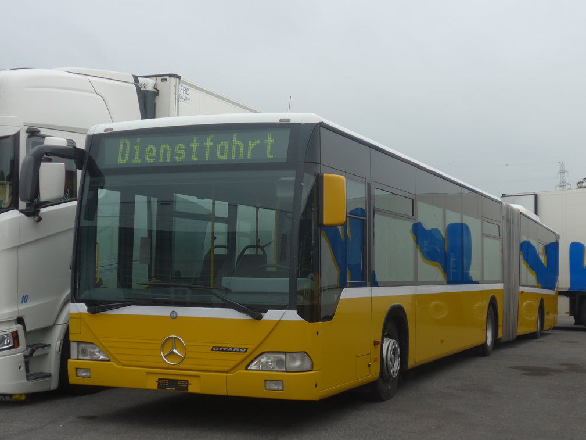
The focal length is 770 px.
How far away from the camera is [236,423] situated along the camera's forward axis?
735 centimetres

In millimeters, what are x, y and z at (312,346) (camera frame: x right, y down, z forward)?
(168, 1073, 6566)

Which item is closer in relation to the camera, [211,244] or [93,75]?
[211,244]

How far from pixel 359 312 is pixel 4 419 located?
142 inches

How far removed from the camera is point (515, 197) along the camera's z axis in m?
24.1

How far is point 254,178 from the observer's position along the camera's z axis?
6845 mm

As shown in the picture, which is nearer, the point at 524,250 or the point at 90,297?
the point at 90,297

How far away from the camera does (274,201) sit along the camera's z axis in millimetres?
6730

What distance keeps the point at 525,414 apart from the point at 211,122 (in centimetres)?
447

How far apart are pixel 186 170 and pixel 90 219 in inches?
43.4

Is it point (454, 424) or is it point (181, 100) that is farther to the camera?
point (181, 100)

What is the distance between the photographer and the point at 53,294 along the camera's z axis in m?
8.72

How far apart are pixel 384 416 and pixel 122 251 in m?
3.10

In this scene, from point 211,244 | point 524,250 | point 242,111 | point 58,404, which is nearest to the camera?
point 211,244

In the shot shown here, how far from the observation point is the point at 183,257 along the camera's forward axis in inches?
273

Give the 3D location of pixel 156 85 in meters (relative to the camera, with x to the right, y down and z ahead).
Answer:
(-1.81, -1.79, 10.30)

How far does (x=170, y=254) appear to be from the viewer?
6.98 meters

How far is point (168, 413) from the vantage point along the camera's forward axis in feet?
25.8

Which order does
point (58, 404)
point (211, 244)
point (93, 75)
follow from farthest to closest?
point (93, 75) > point (58, 404) > point (211, 244)

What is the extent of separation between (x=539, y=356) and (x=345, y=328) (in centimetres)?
824

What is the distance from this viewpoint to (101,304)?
7193 mm

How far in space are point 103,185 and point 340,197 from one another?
7.80 ft

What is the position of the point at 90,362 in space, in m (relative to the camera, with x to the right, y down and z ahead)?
(-1.86, 1.31, 7.17)
